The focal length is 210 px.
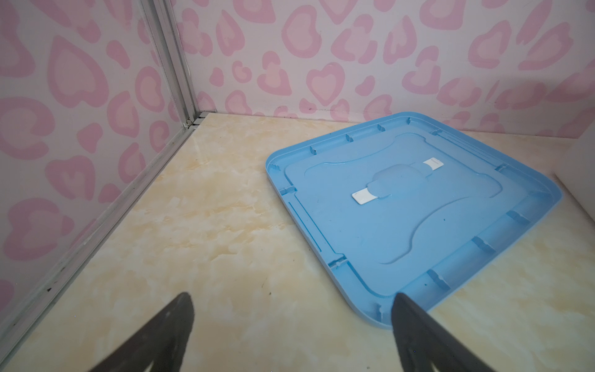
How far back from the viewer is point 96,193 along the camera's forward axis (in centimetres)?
29.7

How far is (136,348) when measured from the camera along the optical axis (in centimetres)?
6.4

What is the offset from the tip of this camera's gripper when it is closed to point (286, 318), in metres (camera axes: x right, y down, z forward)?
(-0.002, 0.056, 0.084)

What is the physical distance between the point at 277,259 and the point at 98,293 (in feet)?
0.541

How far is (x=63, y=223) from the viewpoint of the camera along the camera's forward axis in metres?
0.258

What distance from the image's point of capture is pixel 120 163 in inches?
12.99

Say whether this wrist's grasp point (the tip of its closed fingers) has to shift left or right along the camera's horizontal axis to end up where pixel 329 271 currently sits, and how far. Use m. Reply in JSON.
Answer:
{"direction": "right", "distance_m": 0.037}

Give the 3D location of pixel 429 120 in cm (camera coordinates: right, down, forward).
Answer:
(26.5, -11.5, 39.2)

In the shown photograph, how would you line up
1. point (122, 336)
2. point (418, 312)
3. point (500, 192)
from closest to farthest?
point (418, 312), point (122, 336), point (500, 192)

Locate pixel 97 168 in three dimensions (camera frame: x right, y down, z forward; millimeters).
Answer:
(-272, -22, 294)

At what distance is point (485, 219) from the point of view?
0.246m

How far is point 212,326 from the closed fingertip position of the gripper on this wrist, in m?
0.118

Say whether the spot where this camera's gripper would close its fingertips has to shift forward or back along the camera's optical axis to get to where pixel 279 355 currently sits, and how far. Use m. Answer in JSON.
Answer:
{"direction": "forward", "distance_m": 0.067}

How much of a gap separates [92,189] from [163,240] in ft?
0.518

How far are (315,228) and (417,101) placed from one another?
350 mm

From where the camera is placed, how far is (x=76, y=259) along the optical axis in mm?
257

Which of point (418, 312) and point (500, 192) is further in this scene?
point (500, 192)

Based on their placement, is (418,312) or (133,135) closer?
(418,312)

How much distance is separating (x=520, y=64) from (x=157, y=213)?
23.93 inches

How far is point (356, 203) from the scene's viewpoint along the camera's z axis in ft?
0.853

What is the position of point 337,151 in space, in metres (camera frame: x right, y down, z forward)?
(0.076, -0.050, 0.333)

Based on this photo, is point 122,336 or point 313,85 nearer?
point 122,336

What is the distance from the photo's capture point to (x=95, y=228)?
29.2 centimetres

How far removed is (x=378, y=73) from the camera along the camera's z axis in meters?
0.388

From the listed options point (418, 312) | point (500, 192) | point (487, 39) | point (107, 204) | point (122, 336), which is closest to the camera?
point (418, 312)

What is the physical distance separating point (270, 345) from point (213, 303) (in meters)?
0.060

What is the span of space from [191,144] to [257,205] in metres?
0.178
